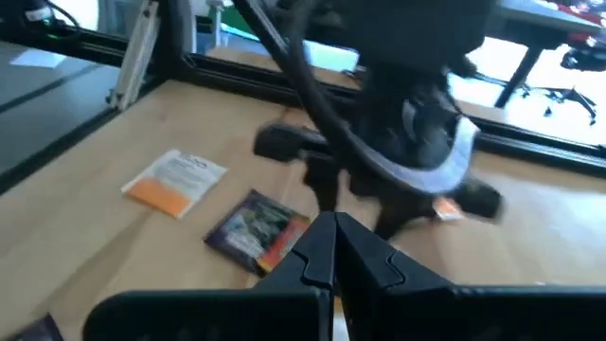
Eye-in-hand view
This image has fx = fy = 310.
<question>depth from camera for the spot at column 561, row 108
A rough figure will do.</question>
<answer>304 cm</answer>
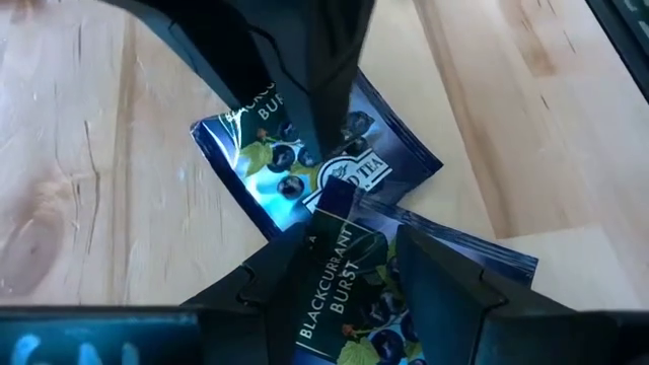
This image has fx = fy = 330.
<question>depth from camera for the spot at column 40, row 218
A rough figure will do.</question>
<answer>10 cm</answer>
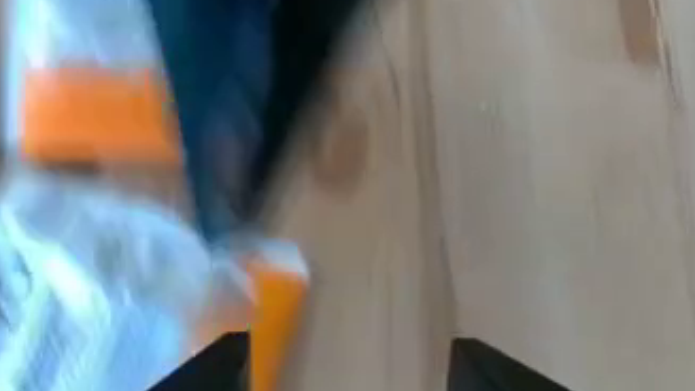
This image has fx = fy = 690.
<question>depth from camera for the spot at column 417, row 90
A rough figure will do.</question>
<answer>21 cm</answer>
